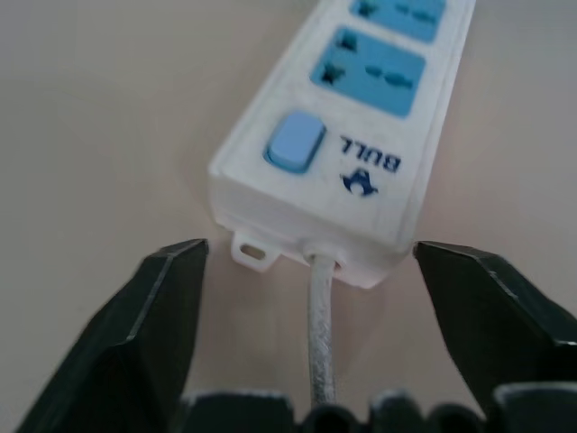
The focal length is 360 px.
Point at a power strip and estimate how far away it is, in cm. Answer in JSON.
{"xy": [321, 170], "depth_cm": 10.5}
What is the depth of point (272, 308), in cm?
12.2
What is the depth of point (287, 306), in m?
0.123
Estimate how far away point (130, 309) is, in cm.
6.3
